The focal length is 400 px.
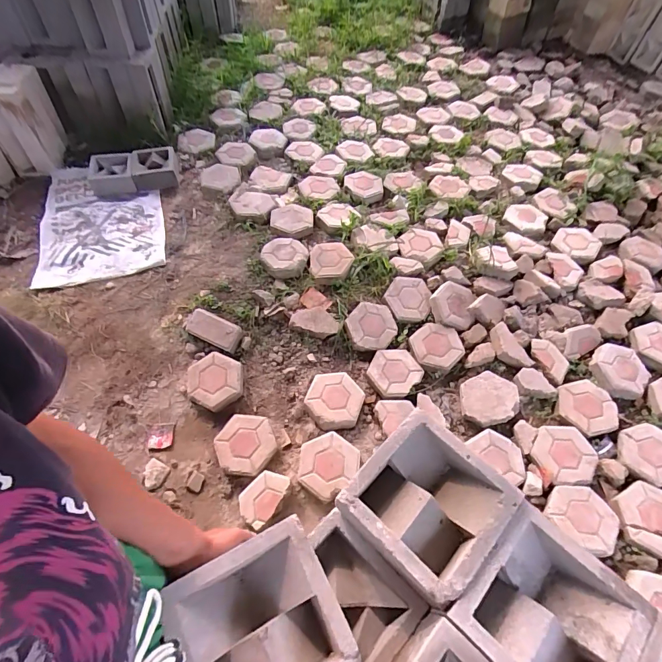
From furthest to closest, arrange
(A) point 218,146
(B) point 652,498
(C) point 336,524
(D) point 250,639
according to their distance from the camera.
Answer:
(A) point 218,146 → (B) point 652,498 → (C) point 336,524 → (D) point 250,639

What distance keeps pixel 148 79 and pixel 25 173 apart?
2.225 feet

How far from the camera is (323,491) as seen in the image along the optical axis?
127.1cm

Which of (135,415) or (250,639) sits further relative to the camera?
(135,415)

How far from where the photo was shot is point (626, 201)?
1.95 meters

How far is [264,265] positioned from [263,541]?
4.090 feet

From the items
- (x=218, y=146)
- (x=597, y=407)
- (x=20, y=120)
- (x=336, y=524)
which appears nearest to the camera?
(x=336, y=524)

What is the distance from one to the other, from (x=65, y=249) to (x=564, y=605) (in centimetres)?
192.5

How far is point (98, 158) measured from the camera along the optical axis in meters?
1.80

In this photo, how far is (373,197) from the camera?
1938 millimetres

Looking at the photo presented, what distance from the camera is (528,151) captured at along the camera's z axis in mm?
2211

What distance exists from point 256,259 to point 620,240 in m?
1.66

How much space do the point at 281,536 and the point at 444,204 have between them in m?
1.76

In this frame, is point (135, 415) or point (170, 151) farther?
point (170, 151)

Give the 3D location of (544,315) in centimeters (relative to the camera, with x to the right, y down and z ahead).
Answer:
(86.2, -6.1, 161.7)

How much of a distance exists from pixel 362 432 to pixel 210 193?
130.1cm

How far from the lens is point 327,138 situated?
7.271ft

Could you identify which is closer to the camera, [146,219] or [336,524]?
[336,524]

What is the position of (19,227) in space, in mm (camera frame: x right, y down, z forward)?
(-1324, -440, 1698)

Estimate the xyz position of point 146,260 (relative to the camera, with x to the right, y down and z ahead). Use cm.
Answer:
(-76.7, -29.1, 165.7)

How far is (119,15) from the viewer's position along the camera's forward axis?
4.839 feet

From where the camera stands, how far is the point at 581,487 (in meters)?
1.29

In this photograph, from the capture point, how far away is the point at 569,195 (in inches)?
78.84
